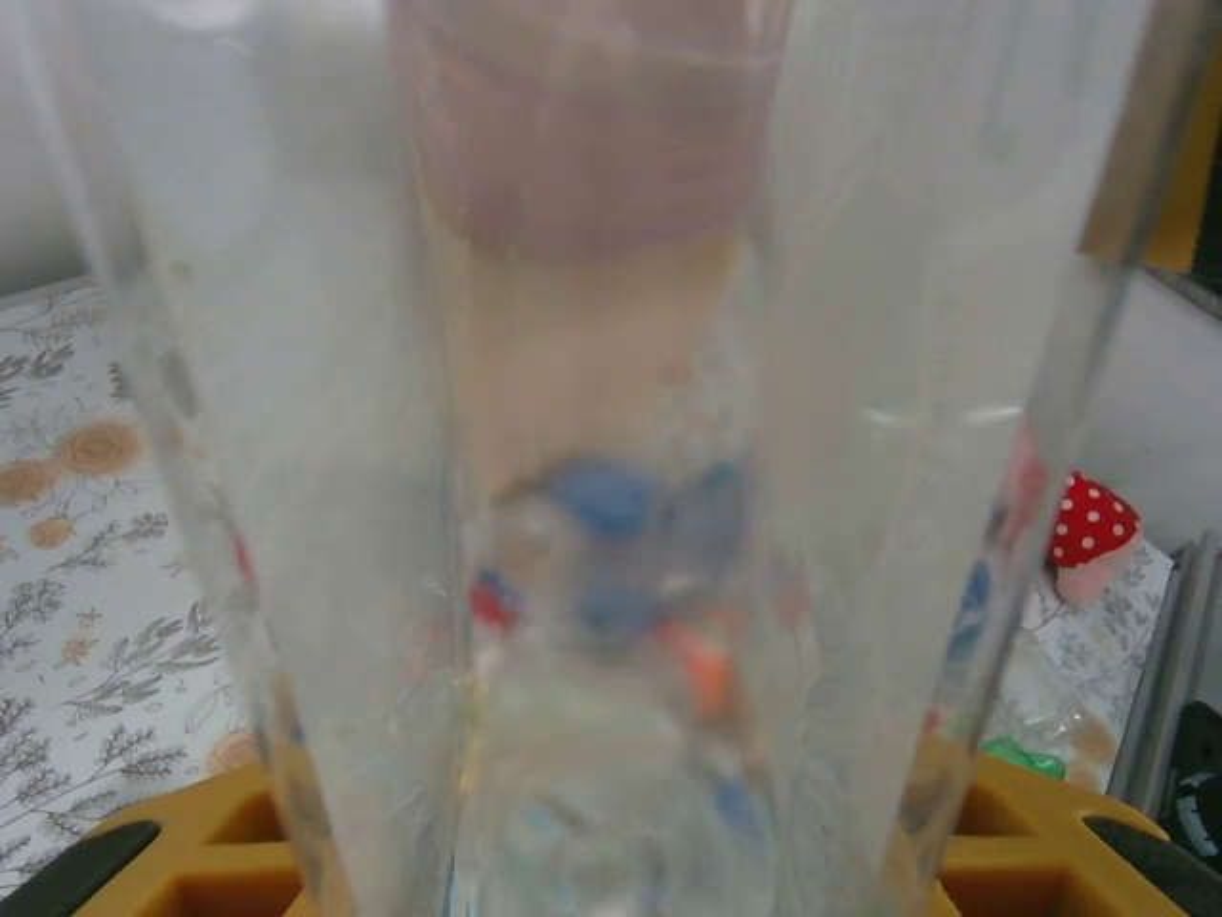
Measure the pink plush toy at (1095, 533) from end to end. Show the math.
Actual span ~ 9.2 cm
Edges: (1069, 603), (1111, 492)
Apparent span = sqrt((1111 - 1069)**2 + (603 - 492)**2) = 119 px
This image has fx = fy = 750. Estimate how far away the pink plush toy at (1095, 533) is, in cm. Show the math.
Depth = focal length * actual span / apparent span = 750 * 9.2 / 119 = 58.0 cm
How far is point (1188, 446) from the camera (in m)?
0.742
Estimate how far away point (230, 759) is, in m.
0.351
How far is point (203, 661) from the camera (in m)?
0.374
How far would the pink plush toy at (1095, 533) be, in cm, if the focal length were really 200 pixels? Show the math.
Depth = focal length * actual span / apparent span = 200 * 9.2 / 119 = 15.5 cm
